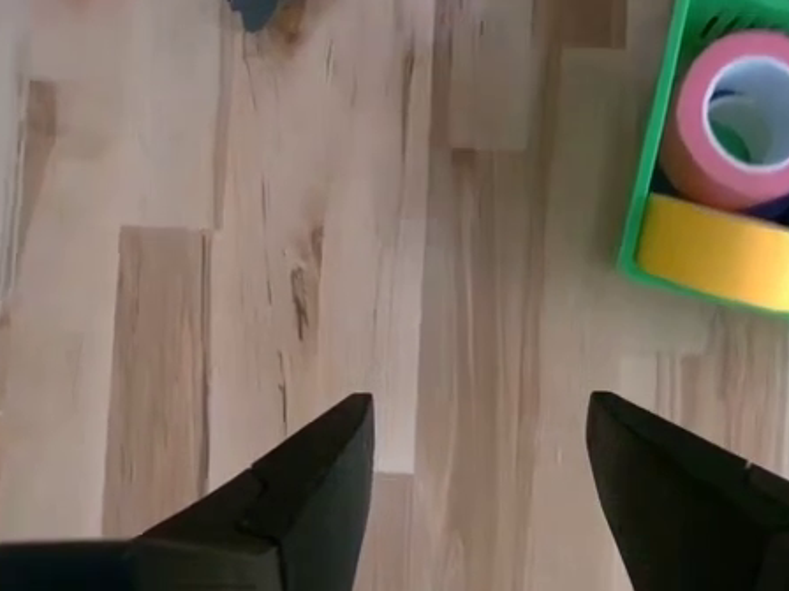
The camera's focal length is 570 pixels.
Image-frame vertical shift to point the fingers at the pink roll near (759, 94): up
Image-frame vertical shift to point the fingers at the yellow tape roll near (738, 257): up
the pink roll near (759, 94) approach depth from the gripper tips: 13 cm
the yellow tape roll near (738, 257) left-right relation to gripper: right
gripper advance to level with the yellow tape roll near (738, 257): 7 cm
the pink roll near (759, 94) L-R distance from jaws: 11 cm right
